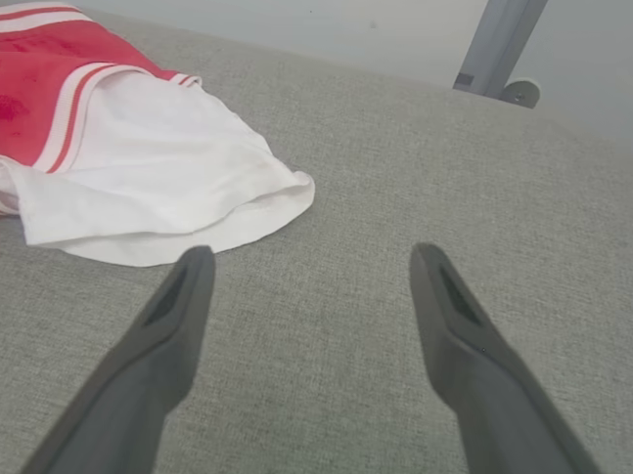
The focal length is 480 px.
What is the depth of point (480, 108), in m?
0.328
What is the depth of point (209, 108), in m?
0.252
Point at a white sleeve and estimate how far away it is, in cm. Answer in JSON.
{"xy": [178, 183], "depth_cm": 22.9}
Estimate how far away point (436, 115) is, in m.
0.312
